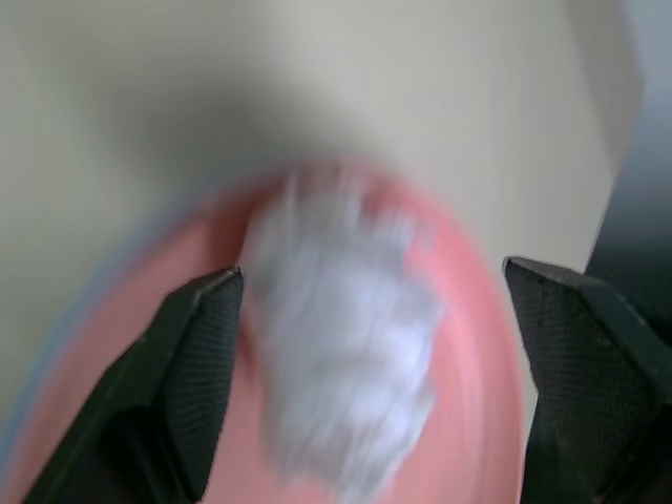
[request] What distance separates the spot at pixel x=339, y=137 from the camera?
[reply] 16.3 cm
[request] For the spot at pixel x=260, y=120 and the spot at pixel x=591, y=312, whose distance to the camera is larger?
[reply] The spot at pixel x=260, y=120
[request] For this image, determine the depth of the spot at pixel x=344, y=117.
[reply] 16.8 cm
[request] Estimate the distance that separates the spot at pixel x=294, y=128 and the spot at pixel x=654, y=398.
[reply] 12.7 cm
[request] How far back from the lens is the spot at pixel x=177, y=316?
[reply] 6.9 cm
[request] depth from camera for the spot at pixel x=654, y=398
[reply] 5.8 cm
[request] depth of the spot at pixel x=294, y=128
[reply] 14.9 cm
